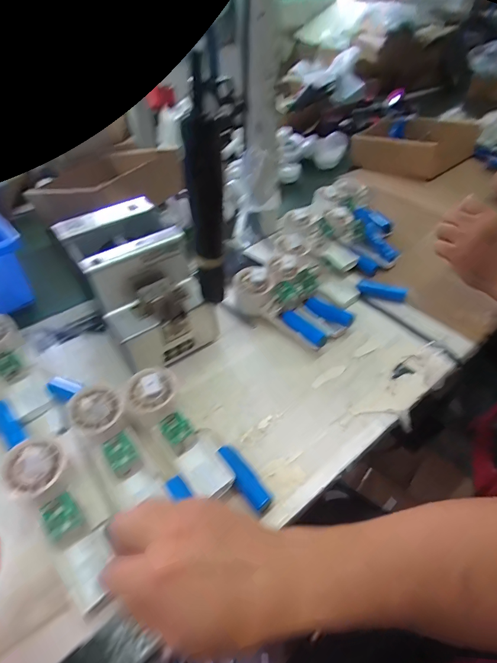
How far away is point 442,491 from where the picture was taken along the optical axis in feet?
2.75

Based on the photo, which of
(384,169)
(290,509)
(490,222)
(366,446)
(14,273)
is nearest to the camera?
(290,509)

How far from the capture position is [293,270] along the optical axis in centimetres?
52.7

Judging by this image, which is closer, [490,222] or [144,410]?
[144,410]

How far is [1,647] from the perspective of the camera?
26.7 centimetres

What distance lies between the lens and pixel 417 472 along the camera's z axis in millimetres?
854

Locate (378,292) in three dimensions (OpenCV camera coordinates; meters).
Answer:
(0.199, -0.060, 0.543)

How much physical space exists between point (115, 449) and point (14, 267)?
33.5 cm

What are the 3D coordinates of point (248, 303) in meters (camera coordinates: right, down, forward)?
(0.000, -0.040, 0.517)

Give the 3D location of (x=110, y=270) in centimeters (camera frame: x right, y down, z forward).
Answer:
(-15.5, -6.9, 40.1)

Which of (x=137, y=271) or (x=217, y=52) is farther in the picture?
(x=217, y=52)

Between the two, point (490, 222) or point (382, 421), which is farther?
point (490, 222)

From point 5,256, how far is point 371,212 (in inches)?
24.16

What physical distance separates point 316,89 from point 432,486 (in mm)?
1182

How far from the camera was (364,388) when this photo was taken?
0.44 m

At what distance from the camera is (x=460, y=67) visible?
1456mm

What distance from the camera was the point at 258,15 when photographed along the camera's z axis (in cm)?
47.5

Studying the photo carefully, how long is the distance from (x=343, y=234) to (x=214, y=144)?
38.4 cm

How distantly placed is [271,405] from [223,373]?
8.0cm

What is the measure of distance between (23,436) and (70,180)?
2.262ft

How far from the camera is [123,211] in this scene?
46.8cm

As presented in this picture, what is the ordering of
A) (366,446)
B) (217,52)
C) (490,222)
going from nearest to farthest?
1. (366,446)
2. (490,222)
3. (217,52)

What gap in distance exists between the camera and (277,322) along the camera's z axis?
19.91 inches
